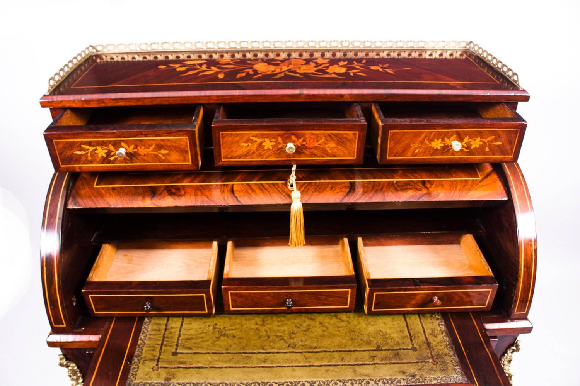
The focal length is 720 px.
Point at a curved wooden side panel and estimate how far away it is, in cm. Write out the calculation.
Location: (62, 254)
Edges: (62, 173), (62, 331)
Size in pixels = 331 - 173 = 158 px
Physical size ≈ 26.1 cm
Depth = focal length × physical size / size in pixels = 720 × 26.1 / 158 = 118.9 cm
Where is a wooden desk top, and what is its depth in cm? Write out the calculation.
Location: (280, 72)
Edges: (51, 79), (514, 72)
Size in pixels = √((514 - 51)² + (79 - 72)²) = 463 px
Physical size ≈ 78.7 cm
Depth = focal length × physical size / size in pixels = 720 × 78.7 / 463 = 122.4 cm
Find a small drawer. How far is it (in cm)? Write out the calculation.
Location: (126, 139)
Edges: (46, 142), (202, 137)
Size in pixels = √((202 - 46)² + (142 - 137)²) = 156 px
Physical size ≈ 24.1 cm
Depth = focal length × physical size / size in pixels = 720 × 24.1 / 156 = 111.2 cm
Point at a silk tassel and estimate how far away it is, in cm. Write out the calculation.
Location: (295, 214)
Edges: (293, 165), (297, 247)
Size in pixels = √((297 - 293)² + (247 - 165)²) = 82 px
Physical size ≈ 13.4 cm
Depth = focal length × physical size / size in pixels = 720 × 13.4 / 82 = 117.7 cm
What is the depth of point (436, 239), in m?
1.33
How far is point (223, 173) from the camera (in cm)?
121.5
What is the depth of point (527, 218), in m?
1.20
